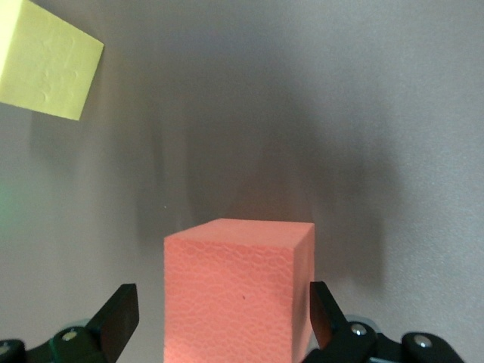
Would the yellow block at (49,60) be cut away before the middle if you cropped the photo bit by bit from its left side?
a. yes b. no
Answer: a.
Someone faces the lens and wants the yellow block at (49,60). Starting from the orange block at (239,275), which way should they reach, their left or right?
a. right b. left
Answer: a.
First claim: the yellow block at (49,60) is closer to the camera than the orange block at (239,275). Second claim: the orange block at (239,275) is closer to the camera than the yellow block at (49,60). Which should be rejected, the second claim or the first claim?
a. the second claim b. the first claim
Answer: b.
